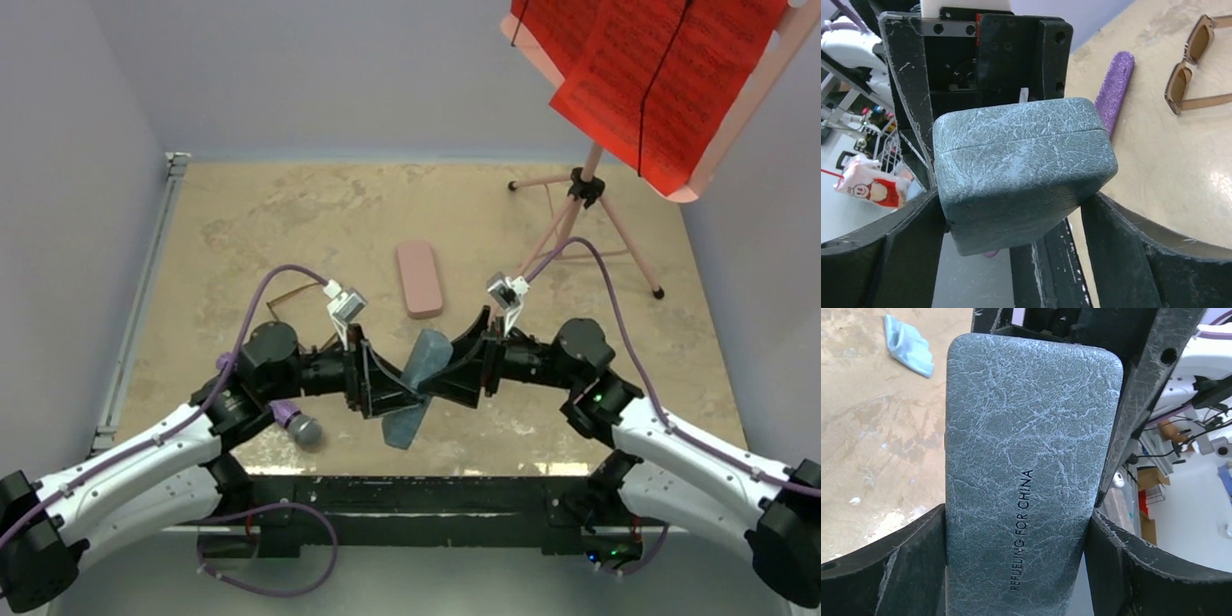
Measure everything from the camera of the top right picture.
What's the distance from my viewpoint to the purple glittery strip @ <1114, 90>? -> 45.6 centimetres
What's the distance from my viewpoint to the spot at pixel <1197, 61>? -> 40.2 centimetres
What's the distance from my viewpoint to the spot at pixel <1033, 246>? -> 42.2 centimetres
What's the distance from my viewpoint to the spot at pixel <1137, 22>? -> 56.0 centimetres
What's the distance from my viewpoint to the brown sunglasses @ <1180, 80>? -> 38.1 centimetres
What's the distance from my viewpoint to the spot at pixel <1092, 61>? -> 59.3 centimetres
